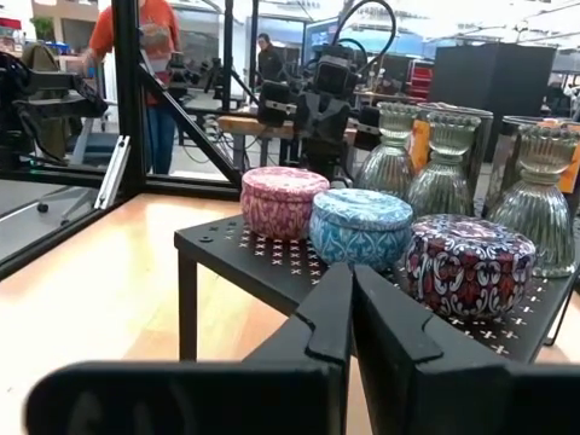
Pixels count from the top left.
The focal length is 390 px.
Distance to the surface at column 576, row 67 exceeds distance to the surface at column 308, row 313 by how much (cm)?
306.5 centimetres.

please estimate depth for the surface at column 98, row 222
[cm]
I'd say 62.0 centimetres.

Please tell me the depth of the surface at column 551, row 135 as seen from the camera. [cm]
22.9 centimetres, roughly.

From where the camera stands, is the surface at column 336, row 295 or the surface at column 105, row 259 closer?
That's the surface at column 336, row 295.

